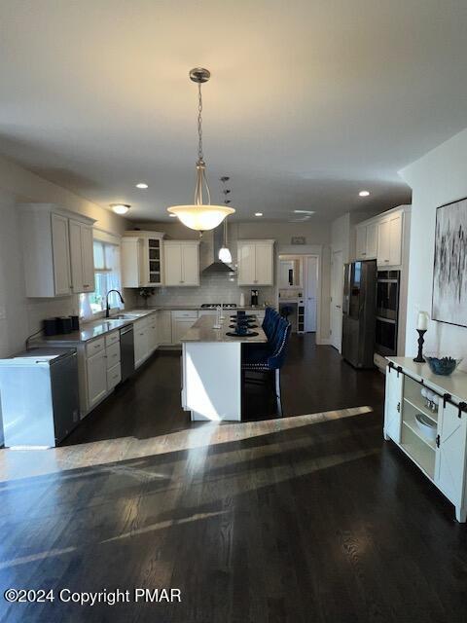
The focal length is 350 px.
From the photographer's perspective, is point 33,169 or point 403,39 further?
point 33,169

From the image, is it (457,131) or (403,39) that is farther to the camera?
(457,131)

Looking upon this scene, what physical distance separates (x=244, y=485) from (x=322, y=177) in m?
3.40

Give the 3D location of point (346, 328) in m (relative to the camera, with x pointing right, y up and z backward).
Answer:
(1.98, -0.30, -6.11)

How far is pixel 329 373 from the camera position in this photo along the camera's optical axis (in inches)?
215

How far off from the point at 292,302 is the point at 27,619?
8002 millimetres

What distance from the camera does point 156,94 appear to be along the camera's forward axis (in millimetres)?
2238

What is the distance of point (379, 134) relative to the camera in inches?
113

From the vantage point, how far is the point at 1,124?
2641 millimetres

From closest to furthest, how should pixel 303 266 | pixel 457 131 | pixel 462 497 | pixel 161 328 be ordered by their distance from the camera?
1. pixel 462 497
2. pixel 457 131
3. pixel 161 328
4. pixel 303 266

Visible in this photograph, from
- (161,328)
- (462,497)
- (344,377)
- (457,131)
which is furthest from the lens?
(161,328)

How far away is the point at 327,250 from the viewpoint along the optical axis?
25.0 feet

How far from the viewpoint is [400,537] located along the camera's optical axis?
2.07 metres

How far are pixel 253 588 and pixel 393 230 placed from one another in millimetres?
4540

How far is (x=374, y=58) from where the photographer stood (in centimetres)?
187

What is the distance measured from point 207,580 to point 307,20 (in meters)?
2.72

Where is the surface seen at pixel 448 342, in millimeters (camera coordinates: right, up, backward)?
(1869, -267, -3049)

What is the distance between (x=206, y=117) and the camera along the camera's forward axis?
2.57 metres

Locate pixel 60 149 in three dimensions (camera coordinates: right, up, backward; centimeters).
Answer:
(-156, 146, -316)

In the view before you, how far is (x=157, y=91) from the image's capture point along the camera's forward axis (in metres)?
2.20

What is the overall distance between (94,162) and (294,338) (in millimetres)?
6112

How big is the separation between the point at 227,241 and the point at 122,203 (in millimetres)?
2611

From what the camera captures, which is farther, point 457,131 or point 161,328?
point 161,328
